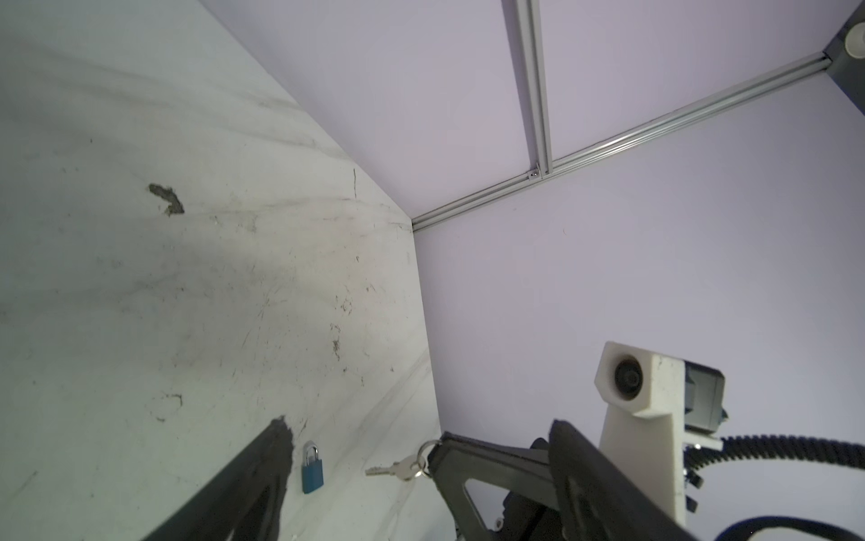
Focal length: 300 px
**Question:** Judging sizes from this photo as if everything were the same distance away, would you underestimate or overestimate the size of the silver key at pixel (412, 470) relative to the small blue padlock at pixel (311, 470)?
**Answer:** overestimate

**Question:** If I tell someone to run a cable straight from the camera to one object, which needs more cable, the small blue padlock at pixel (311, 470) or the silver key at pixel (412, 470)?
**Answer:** the small blue padlock

